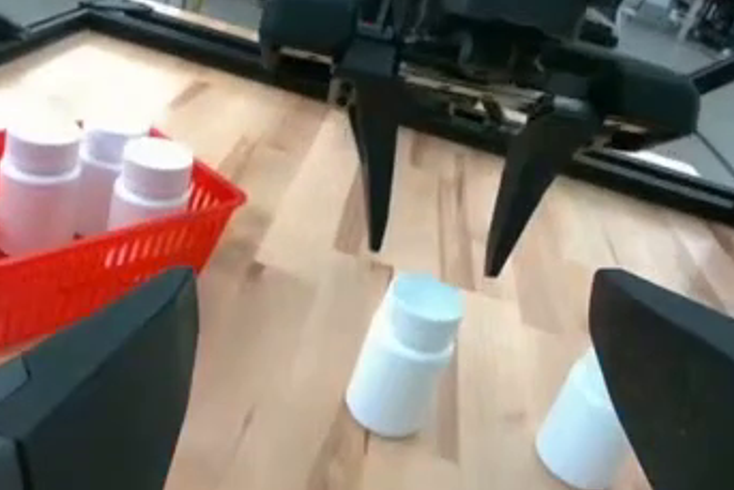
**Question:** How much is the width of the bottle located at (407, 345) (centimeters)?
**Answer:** 3.7 cm, roughly.

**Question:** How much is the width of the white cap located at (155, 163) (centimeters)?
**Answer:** 3.3 cm, roughly.

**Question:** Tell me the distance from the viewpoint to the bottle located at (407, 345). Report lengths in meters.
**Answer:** Its depth is about 0.304 m.

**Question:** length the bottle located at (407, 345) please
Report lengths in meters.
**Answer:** 0.076 m end to end.

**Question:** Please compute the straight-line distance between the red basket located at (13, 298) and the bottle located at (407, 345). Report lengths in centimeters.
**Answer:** About 17.1 cm apart.

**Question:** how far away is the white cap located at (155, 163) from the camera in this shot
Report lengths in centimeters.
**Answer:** The camera is 34.8 cm from the white cap located at (155, 163).

